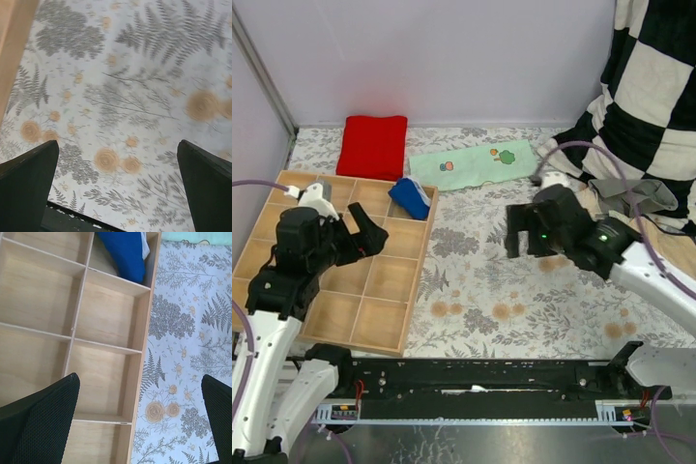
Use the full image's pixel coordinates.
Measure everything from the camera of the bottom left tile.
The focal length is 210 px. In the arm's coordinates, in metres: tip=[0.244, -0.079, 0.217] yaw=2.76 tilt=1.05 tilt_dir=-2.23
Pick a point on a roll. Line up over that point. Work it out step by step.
Roll: at (124, 251)
Going straight down, the gripper lands at: (86, 374)
Offset right in the picture ≈ 0.039 m
Offset up in the picture ≈ 0.188 m
Picture right, in the arm's axes = (cos(yaw), sin(yaw)) = (cos(2.76), sin(2.76)) = (-0.928, 0.372)
Picture up, in the arm's axes = (-sin(yaw), cos(yaw)) = (-0.372, -0.928)
Move = offset right * picture right + offset up * picture up = 0.039 * (-0.928, 0.372) + 0.188 * (-0.372, -0.928) = (-0.106, -0.160) m
Target = tip + move = (0.244, -0.079) + (-0.106, -0.160) = (0.138, -0.239) m
Distance to move = sqrt((-0.106)^2 + (-0.160)^2) = 0.192 m
Lined up before the move (within 0.02 m)? 0.192 >= 0.02, so no
